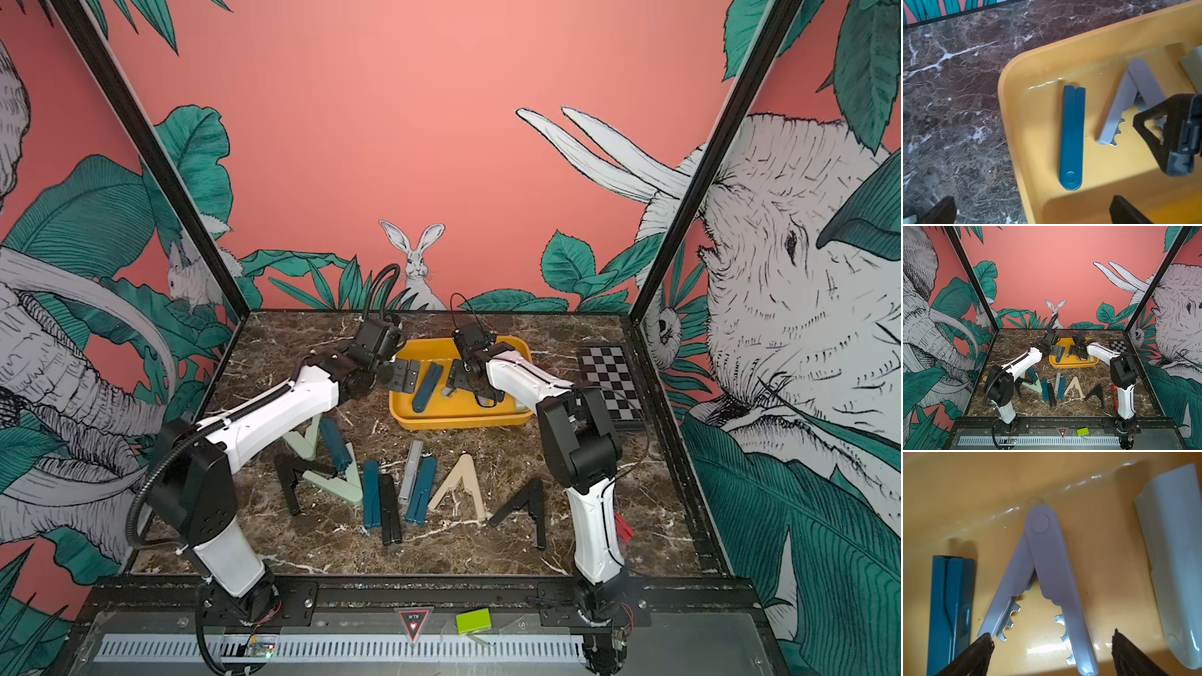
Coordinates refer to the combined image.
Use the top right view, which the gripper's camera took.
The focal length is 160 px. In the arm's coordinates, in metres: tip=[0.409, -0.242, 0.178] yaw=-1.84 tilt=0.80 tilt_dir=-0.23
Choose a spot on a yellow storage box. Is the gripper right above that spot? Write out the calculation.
Yellow storage box: at (1004, 102)
Spot straight below the gripper: (1036, 184)
Gap right in the image ~ -0.038 m
Gap up in the image ~ 0.093 m
Image right, in the arm's axes = (cos(yaw), sin(yaw)) = (cos(-1.84), sin(-1.84)) = (-0.266, -0.964)
Image up, in the arm's axes = (-sin(yaw), cos(yaw)) = (0.964, -0.266)
Move = gap right * image right + gap up * image up = -0.038 * (-0.266, -0.964) + 0.093 * (0.964, -0.266) = (0.100, 0.012) m
New position = tip + move = (0.409, -0.242) + (0.100, 0.012) = (0.509, -0.230) m
Distance to move = sqrt(0.100**2 + 0.012**2) = 0.101 m
Lined up (within 0.02 m)? 0.101 >= 0.02, so no
